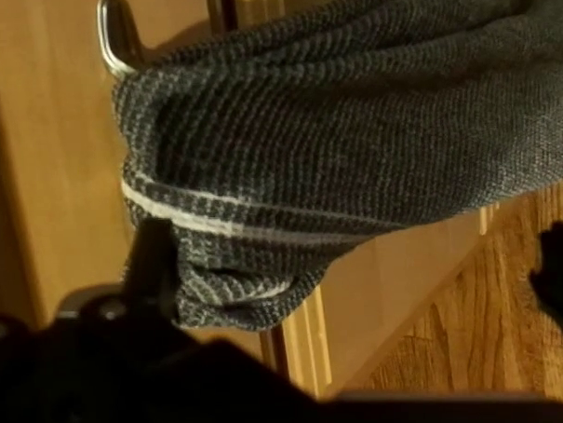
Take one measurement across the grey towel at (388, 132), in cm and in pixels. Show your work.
Physical size ≈ 10.2 cm
Edge pixels: (328, 4), (431, 222)
Size in pixels = √((431 − 328)² + (222 − 4)²) = 241 px
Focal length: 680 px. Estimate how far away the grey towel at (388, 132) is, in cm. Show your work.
Depth = focal length × physical size ÷ size in pixels = 680 × 10.2 ÷ 241 = 28.8 cm
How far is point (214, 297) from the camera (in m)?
0.227
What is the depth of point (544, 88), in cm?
37.4
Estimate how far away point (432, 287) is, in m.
0.485
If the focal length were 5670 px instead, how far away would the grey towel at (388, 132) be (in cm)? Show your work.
Depth = focal length × physical size ÷ size in pixels = 5670 × 10.2 ÷ 241 = 240.0 cm
